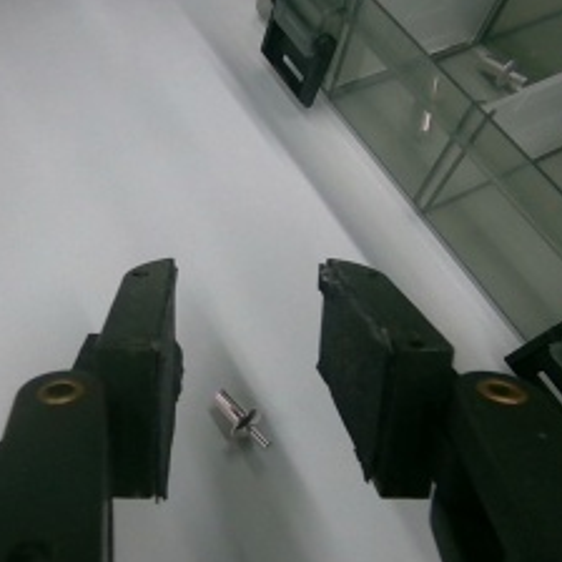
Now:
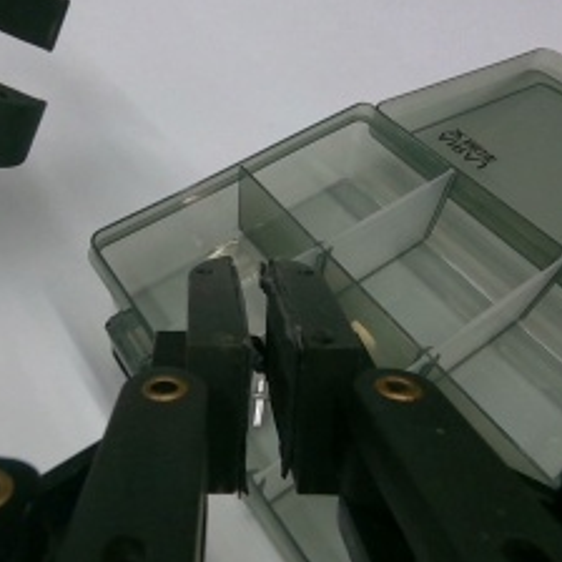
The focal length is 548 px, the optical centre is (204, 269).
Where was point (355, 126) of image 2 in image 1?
out of view
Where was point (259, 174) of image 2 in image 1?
out of view
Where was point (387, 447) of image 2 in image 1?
on the gripper
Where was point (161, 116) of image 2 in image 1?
out of view
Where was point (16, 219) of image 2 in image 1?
out of view
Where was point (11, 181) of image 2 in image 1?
out of view
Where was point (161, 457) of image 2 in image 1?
on the gripper
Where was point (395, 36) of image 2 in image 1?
out of view
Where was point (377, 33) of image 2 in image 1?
out of view
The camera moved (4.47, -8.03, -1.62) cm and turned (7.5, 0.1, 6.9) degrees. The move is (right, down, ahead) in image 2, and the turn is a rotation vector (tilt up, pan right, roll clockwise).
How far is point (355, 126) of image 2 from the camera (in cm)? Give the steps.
In image 1: out of view, so can't triangulate
Depth by eye ≈ 23.0 cm
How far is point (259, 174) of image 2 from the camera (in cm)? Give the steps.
In image 1: out of view, so can't triangulate
Depth by eye ≈ 21.8 cm
